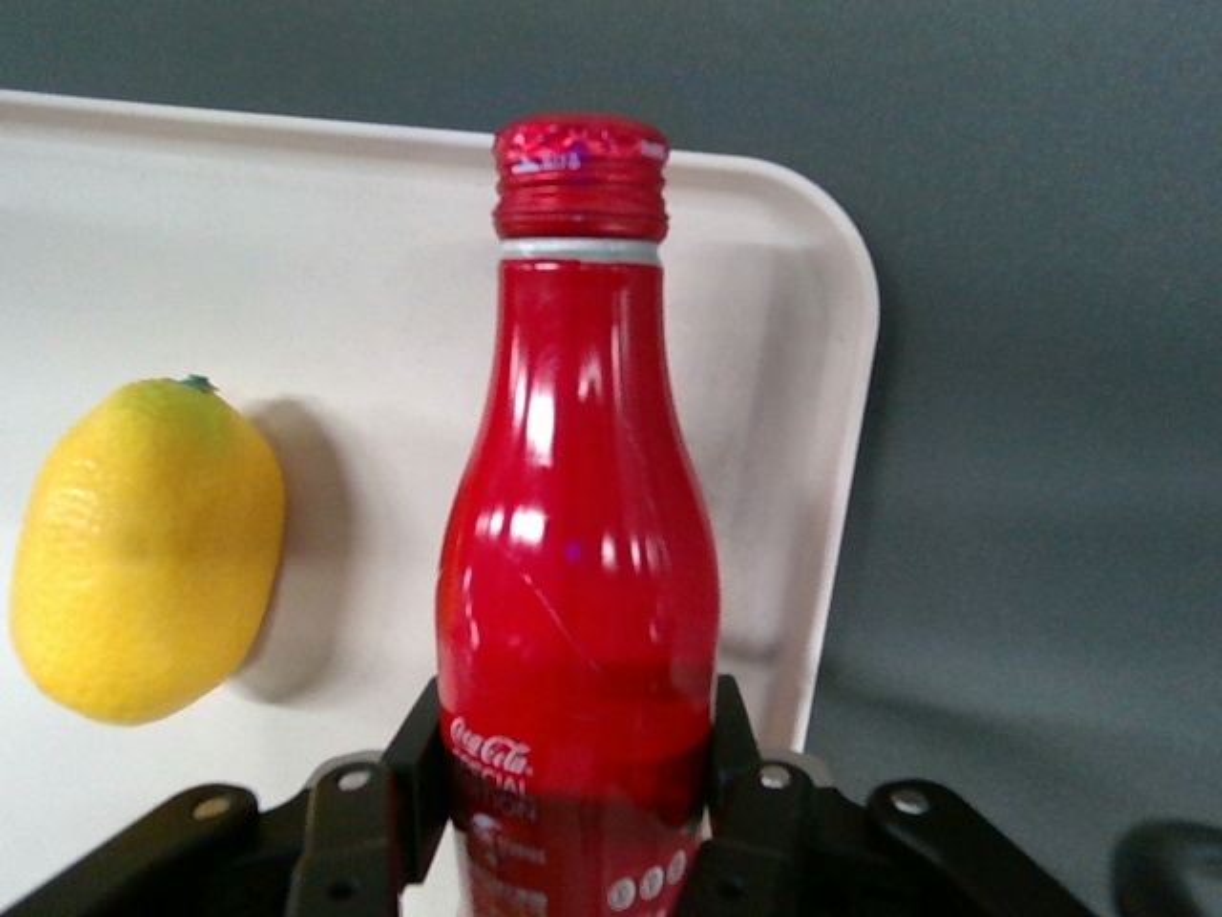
Measured along its longest side, the yellow lemon is about 0.077 m.
The nearer to the camera, of the yellow lemon and the bottle, is the bottle.
